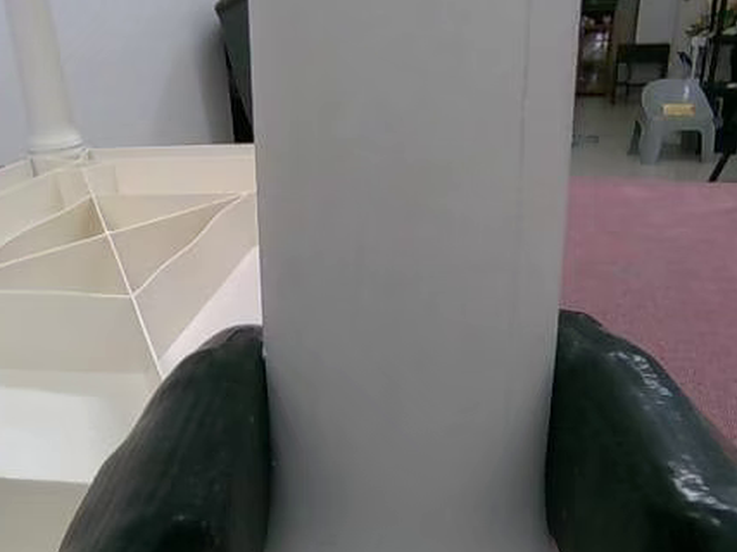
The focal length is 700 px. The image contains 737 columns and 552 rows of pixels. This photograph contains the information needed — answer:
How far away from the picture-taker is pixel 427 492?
0.257 ft

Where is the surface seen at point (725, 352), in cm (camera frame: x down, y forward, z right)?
(2.9, 26.7, 13.4)

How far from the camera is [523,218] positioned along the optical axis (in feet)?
0.239

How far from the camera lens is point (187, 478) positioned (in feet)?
0.199

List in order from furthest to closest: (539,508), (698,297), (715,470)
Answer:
(698,297) > (539,508) > (715,470)

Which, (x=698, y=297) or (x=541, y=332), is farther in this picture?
(x=698, y=297)

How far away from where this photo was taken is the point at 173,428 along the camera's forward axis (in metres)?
0.067

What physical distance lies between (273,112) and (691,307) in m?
0.283

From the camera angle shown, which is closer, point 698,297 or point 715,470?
point 715,470

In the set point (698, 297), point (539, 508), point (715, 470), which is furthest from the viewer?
point (698, 297)

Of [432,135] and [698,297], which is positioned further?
[698,297]

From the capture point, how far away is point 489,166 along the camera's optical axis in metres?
0.071

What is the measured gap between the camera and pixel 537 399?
0.079 meters

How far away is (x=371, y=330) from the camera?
75mm

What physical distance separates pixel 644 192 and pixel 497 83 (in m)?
0.497

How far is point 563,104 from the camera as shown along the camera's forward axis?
0.235 ft

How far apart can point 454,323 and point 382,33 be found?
0.099 ft

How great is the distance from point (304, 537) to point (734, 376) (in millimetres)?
214

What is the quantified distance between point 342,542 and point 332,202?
4.0 centimetres

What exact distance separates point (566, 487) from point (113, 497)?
0.047 metres

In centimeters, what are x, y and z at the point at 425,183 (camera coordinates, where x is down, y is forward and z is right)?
(-0.9, 7.2, 0.6)

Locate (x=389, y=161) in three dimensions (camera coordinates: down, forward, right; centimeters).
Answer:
(-1.2, 7.2, 0.2)

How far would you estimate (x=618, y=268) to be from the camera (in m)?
0.366
